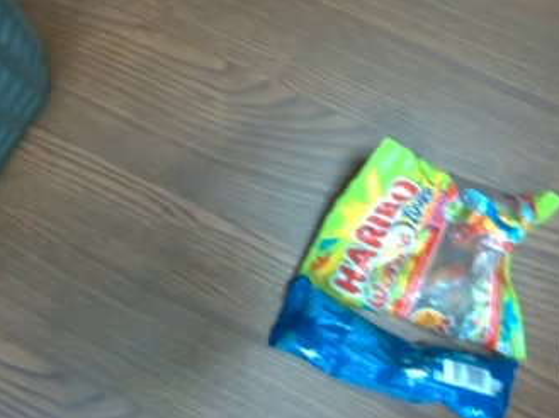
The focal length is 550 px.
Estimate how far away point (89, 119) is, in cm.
47.1
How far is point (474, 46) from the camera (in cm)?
49.7
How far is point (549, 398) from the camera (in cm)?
43.7
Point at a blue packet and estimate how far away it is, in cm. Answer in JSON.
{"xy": [323, 332], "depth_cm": 41.4}
